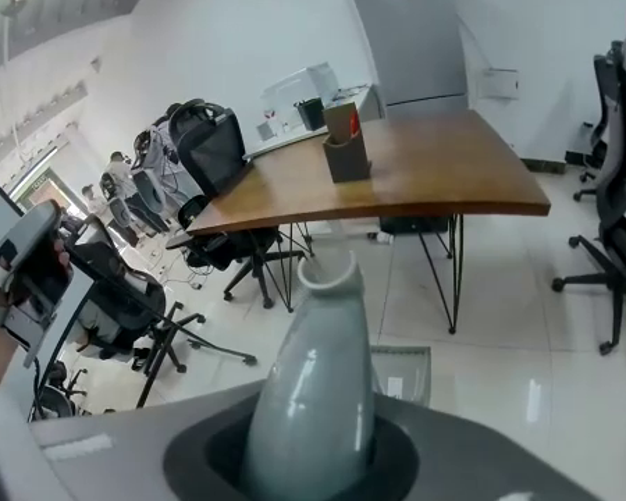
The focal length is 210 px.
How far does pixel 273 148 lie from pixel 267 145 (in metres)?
0.058

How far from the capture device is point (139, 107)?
79.43 inches

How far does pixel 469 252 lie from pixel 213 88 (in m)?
2.624

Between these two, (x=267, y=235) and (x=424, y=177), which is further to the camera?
(x=267, y=235)

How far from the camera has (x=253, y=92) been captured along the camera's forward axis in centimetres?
176.5

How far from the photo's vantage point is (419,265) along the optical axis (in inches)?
44.32

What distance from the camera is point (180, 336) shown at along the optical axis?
1373 millimetres

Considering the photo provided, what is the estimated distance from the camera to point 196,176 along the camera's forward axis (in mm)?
742

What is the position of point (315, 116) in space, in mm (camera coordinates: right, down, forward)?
(13, -570, 826)

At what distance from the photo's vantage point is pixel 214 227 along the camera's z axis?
634mm

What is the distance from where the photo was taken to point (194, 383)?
1.053m

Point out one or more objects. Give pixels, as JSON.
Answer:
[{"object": "rounded grey handle", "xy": [309, 384]}]

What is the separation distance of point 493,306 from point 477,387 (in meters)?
0.391

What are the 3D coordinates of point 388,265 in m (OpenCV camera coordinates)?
(0.445, 0.081, 1.199)

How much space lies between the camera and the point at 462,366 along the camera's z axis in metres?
0.706

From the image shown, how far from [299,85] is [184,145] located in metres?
0.725

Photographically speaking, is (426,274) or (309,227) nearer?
(426,274)
